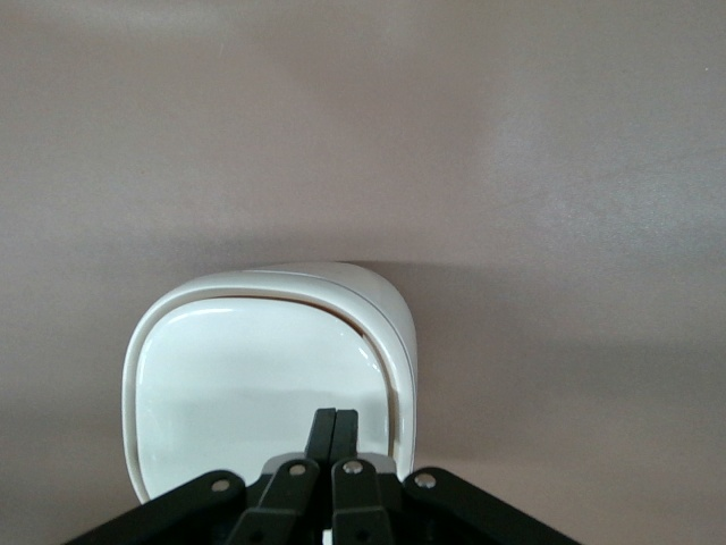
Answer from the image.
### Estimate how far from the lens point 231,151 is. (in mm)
Around 317 mm.

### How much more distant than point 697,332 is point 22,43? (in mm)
Around 50 mm.

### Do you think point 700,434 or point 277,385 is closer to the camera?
Point 277,385.

